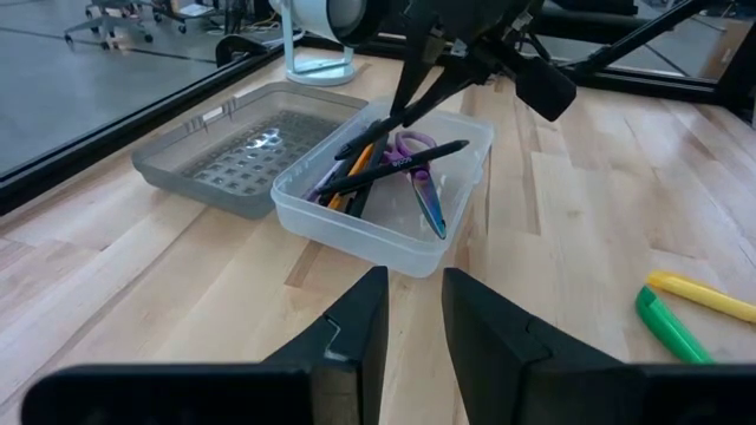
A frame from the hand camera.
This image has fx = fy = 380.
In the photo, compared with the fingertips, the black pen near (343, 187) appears higher.
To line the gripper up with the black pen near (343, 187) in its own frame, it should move 4.2 centimetres to the left and 2.7 centimetres down.
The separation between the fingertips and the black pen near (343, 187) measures 20.7 centimetres.
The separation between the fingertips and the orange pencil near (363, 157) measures 24.9 centimetres.
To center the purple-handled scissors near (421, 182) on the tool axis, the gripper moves 2.1 centimetres to the right and 2.4 centimetres down.
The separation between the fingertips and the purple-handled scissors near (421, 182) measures 20.5 centimetres.
